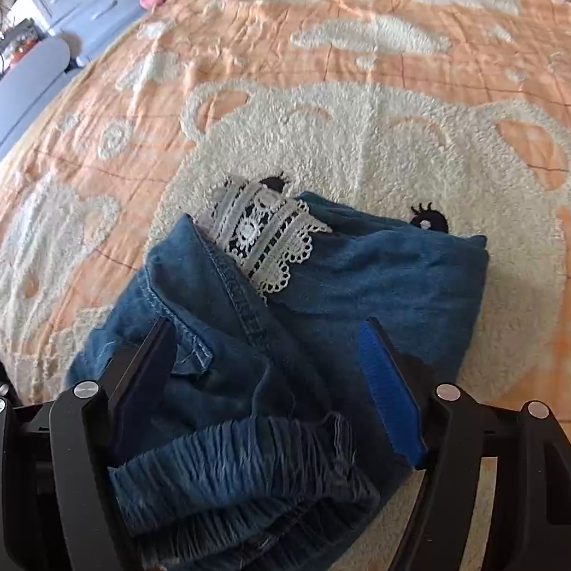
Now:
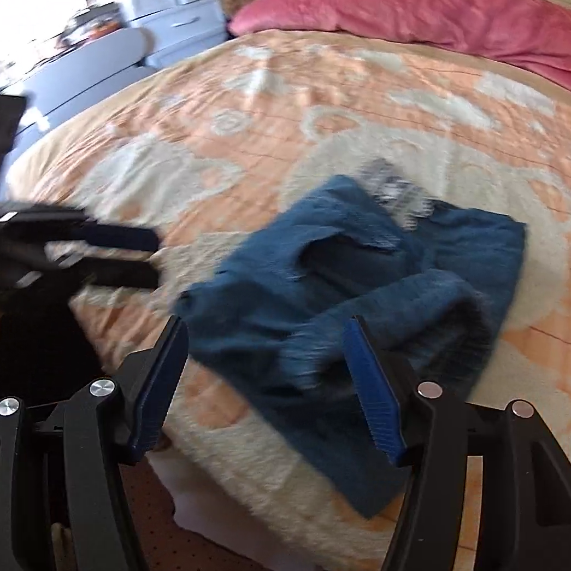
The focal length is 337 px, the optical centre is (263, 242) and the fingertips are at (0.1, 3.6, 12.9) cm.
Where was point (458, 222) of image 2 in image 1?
[361, 262]
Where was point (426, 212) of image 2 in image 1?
[302, 254]
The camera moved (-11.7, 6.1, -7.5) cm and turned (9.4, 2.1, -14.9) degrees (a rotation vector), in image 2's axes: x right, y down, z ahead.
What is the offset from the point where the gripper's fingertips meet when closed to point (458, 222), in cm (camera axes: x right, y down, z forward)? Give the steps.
Match in image 1: (361, 262)
Lens distortion: too large to triangulate
Estimated depth ≈ 22.9 cm
Right of the camera ≈ 15.1 cm
Down from the camera ≈ -1.5 cm
Offset = (right, down, depth) − fingertips = (15.1, -1.5, 22.9) − (0.1, 3.6, 12.9) = (15.0, -5.1, 10.0) cm
Is that point where the fingertips would close? no
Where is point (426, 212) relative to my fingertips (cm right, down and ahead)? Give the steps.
Match in image 1: (302, 254)
Lens distortion: too large to triangulate
Estimated depth ≈ 24.1 cm
Right of the camera ≈ 12.8 cm
Down from the camera ≈ -2.4 cm
Offset = (right, down, depth) − fingertips = (12.8, -2.4, 24.1) − (0.1, 3.6, 12.9) = (12.7, -6.0, 11.2) cm
Is that point where the fingertips would close? no
